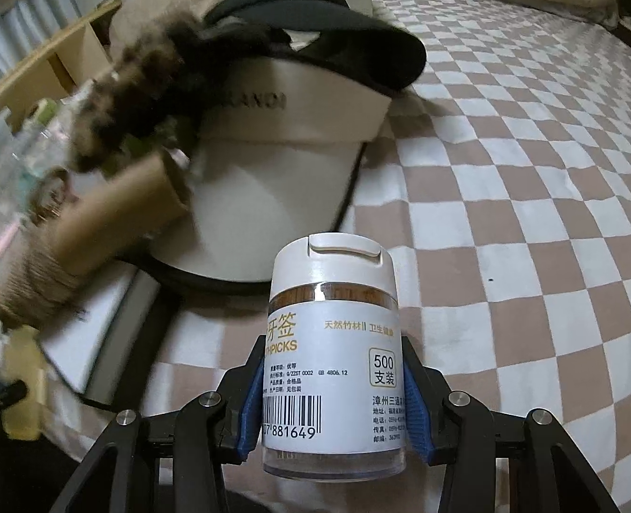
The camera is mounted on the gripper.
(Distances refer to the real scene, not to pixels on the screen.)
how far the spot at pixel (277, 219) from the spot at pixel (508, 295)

15.4 cm

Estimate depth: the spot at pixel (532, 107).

24.7 cm

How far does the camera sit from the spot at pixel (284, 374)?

7.8 cm

